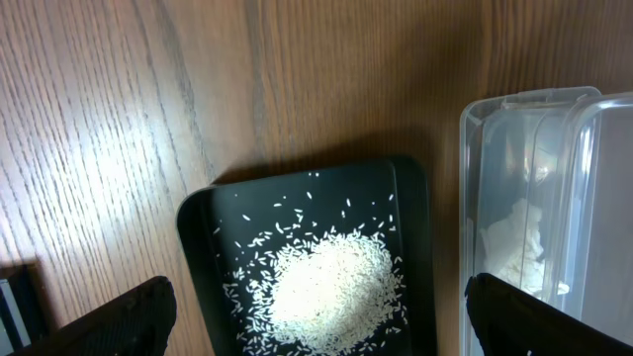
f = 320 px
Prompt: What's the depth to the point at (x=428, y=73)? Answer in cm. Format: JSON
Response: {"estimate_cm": 27.0}

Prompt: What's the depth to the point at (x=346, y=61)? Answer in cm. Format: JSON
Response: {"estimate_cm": 25.6}

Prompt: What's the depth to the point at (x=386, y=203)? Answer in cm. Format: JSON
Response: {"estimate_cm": 28.9}

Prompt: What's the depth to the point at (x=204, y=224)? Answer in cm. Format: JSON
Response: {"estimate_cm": 26.5}

